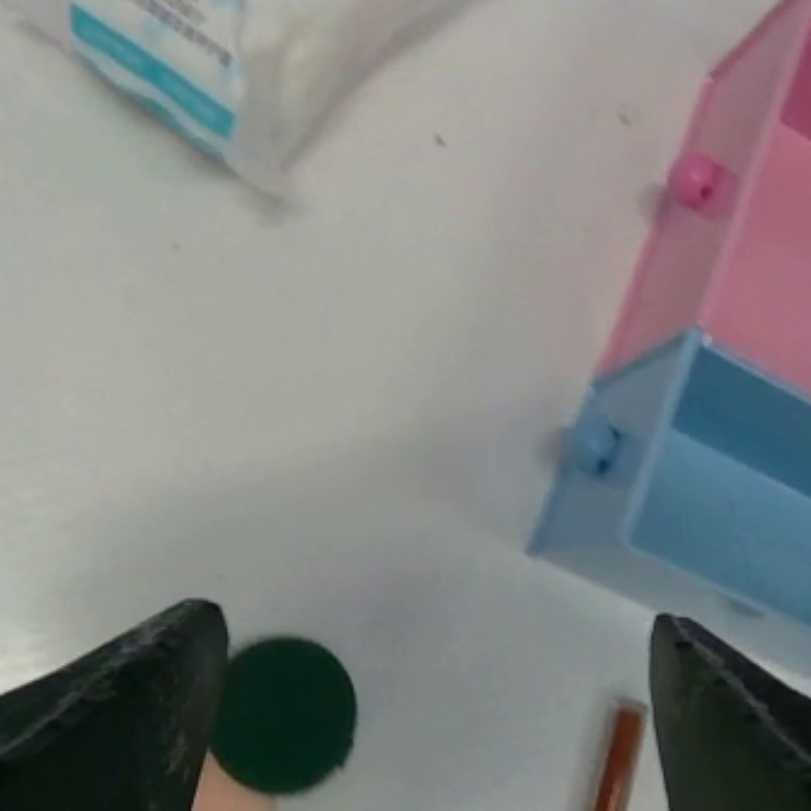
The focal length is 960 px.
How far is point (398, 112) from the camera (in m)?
0.355
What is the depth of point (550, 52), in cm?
37.8
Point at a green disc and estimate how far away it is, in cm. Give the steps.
Pixel: (284, 732)
Endpoints: (270, 792), (305, 641)
Size in pixels = √((305 - 270)² + (792 - 641)²) = 155 px
Actual size ≈ 5.0 cm
Distance = focal length × actual size / size in pixels = 960 × 5.0 / 155 = 31.0 cm
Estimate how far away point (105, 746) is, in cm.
10.6
